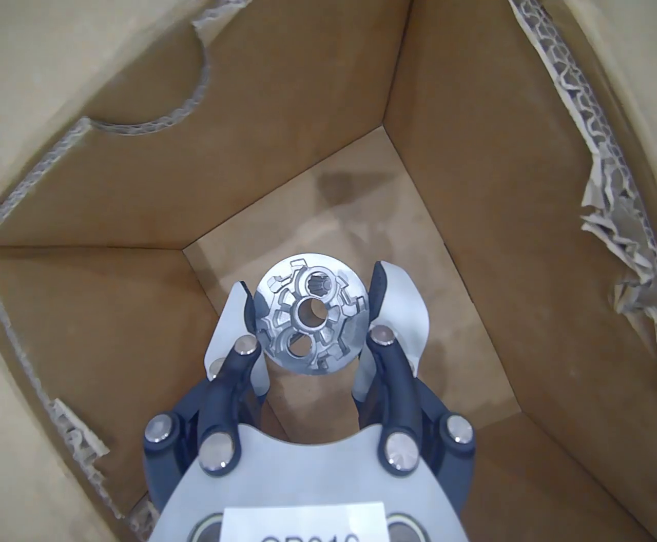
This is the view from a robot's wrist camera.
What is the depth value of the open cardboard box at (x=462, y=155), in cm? Depth: 12.5 centimetres.
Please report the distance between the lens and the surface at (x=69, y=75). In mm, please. Depth: 68 millimetres.
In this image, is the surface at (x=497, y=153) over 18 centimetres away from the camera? no
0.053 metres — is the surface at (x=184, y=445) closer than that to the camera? no
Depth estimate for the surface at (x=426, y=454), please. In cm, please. 7.0 centimetres, roughly.
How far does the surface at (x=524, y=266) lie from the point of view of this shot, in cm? I'd say 12.0 centimetres.
